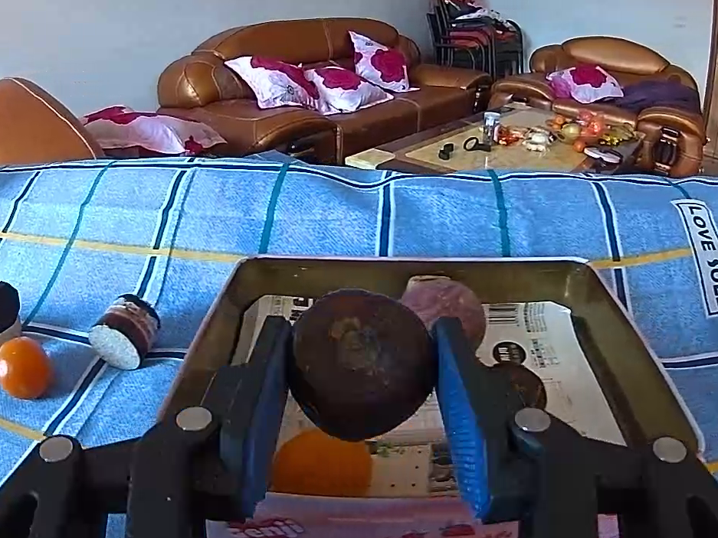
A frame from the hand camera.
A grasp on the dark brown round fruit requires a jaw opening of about 4 centimeters.
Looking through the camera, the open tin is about 20 centimeters away.
